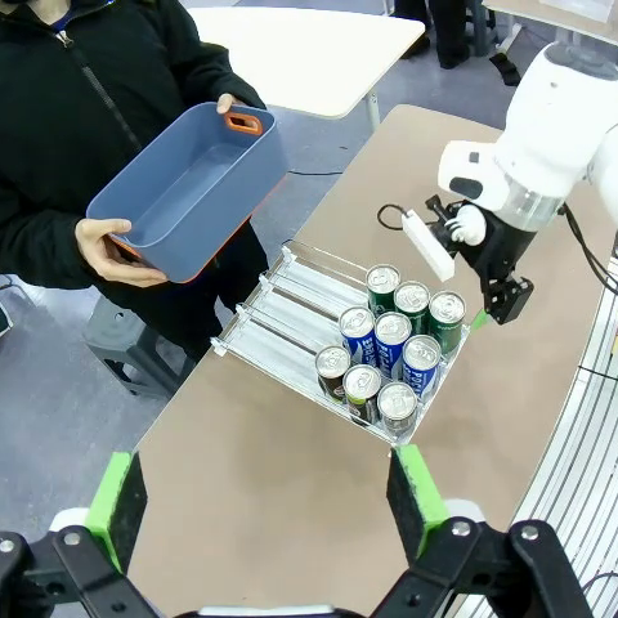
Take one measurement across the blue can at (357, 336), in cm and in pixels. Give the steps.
Real span ≈ 4.3 cm
Edge pixels: (343, 337), (374, 336)
Apparent span = √((374 - 343)² + (337 - 336)²) = 31 px
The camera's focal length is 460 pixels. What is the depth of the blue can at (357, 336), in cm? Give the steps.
Depth = focal length · real span / apparent span = 460 · 4.3 / 31 = 63.8 cm
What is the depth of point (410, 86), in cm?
246.3
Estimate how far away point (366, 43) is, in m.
1.254
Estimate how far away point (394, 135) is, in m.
1.003
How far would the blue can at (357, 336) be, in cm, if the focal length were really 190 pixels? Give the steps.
Depth = focal length · real span / apparent span = 190 · 4.3 / 31 = 26.4 cm
